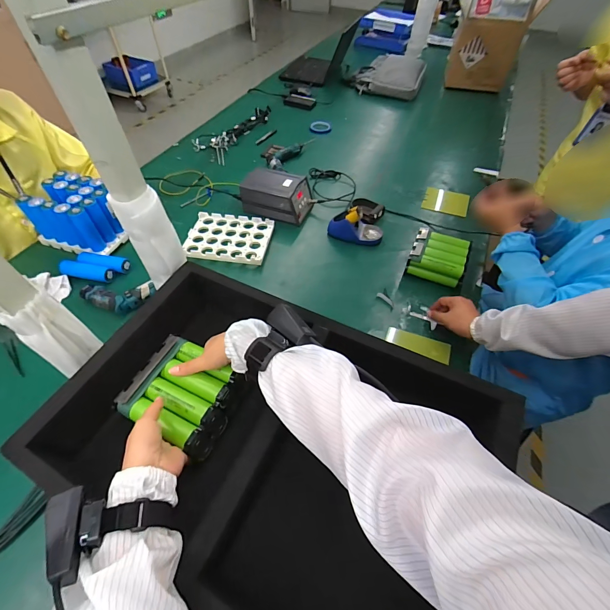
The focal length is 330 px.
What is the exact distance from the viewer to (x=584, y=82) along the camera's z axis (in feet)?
2.578

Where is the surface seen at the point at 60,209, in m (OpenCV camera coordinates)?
(-0.611, -0.239, 0.813)

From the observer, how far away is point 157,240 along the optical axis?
541mm

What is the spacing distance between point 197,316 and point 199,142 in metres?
0.925

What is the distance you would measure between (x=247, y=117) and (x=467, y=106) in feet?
3.250

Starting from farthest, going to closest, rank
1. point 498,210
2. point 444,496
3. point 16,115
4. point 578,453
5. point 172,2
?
point 578,453 → point 16,115 → point 498,210 → point 172,2 → point 444,496

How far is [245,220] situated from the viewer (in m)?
0.967

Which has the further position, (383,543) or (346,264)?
(346,264)

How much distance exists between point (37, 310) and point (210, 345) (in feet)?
0.719

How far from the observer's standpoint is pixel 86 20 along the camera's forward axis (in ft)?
1.143

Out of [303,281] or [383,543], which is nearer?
[383,543]

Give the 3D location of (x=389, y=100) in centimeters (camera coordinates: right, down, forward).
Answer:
(39.3, -95.6, 151.9)

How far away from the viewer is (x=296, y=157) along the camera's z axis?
46.75 inches

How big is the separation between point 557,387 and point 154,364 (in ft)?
2.797

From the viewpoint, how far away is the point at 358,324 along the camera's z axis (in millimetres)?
761

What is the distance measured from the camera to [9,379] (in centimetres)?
69.9

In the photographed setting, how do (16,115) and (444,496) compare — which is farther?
(16,115)

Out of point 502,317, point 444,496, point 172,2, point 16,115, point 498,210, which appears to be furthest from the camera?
point 16,115

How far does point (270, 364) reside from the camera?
387 mm

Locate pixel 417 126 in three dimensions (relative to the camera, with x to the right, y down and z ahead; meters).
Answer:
(0.597, -0.946, 1.726)

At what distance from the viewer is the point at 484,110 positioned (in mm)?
1389

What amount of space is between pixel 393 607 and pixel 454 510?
0.771 feet

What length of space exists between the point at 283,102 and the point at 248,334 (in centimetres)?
137.5
